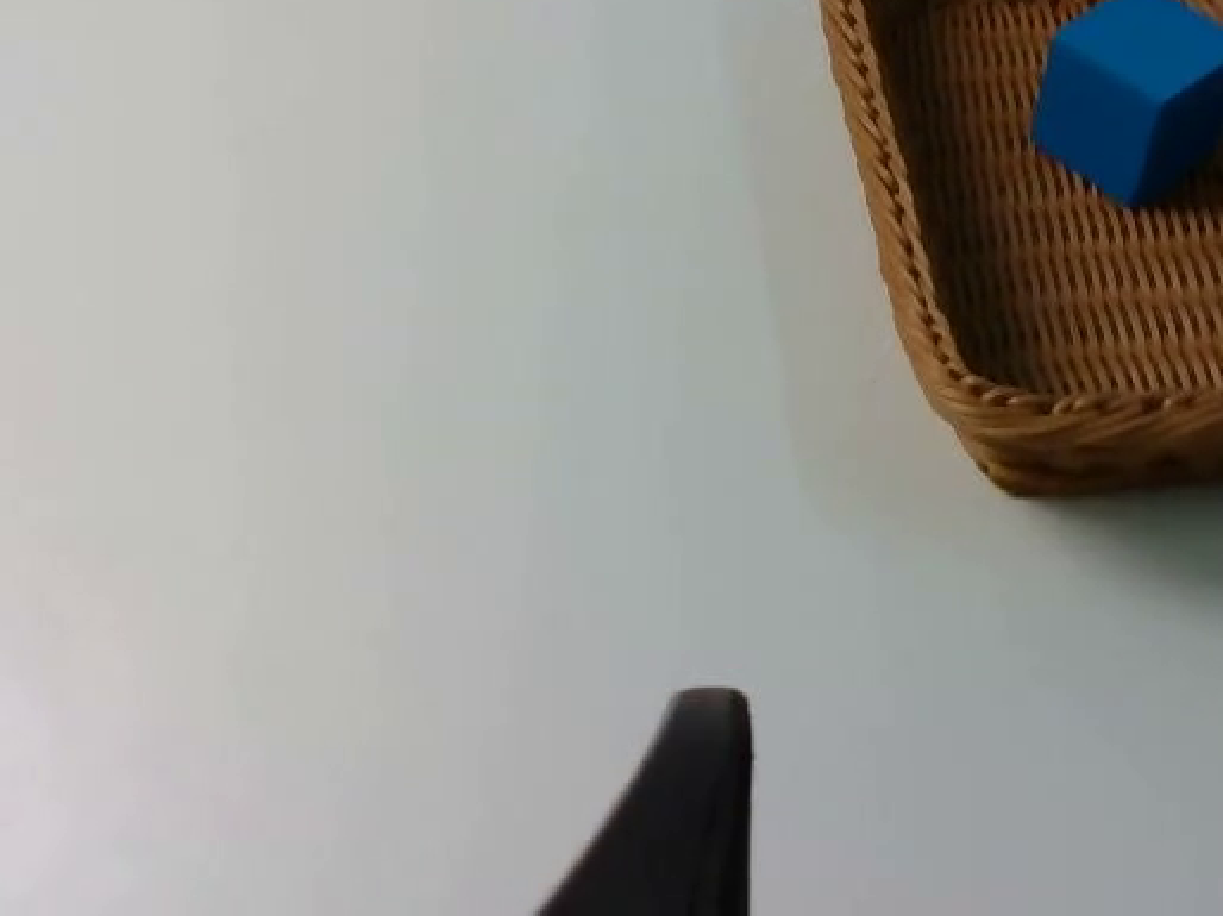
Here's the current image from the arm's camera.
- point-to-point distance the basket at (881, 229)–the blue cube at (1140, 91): 0.115 metres
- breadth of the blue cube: 0.077 metres
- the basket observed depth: 0.467 metres
